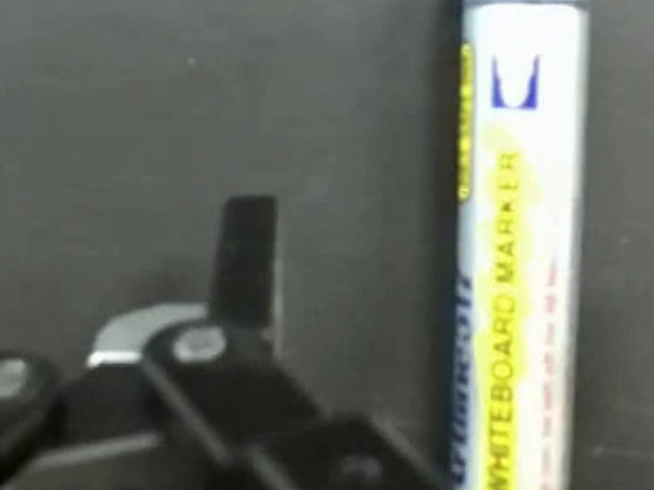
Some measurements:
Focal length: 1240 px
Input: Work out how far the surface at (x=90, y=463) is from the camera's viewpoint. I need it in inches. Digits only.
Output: 4.5
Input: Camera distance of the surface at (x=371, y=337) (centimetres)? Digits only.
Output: 20.0
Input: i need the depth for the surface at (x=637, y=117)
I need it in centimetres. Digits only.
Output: 20.5
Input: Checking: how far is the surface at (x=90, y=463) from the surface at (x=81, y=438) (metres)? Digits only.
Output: 0.003
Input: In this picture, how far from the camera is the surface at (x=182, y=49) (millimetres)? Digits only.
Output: 186
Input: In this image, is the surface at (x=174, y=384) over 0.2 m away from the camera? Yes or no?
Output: no
